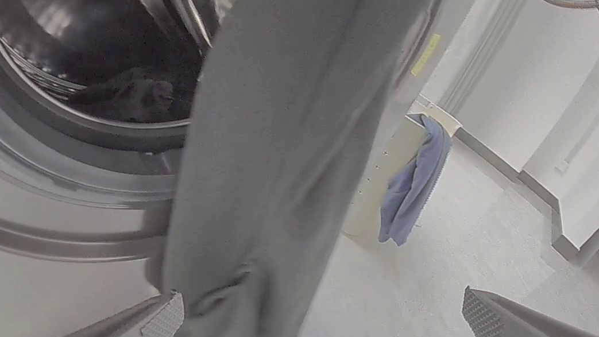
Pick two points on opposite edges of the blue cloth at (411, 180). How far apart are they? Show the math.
Actual span ≈ 8.9 cm
Opposite edges: (394, 175), (433, 188)
Span in the image = sqrt((433 - 394)^2 + (188 - 175)^2) = 41 px
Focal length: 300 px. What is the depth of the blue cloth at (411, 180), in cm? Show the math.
Distance from the camera = focal length * actual span / span in the image = 300 * 8.9 / 41 = 65.1 cm
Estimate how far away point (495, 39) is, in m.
1.908
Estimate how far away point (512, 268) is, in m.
0.937
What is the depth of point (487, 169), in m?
1.951
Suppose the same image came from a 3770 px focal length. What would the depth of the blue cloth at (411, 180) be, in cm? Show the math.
Distance from the camera = focal length * actual span / span in the image = 3770 * 8.9 / 41 = 818.4 cm
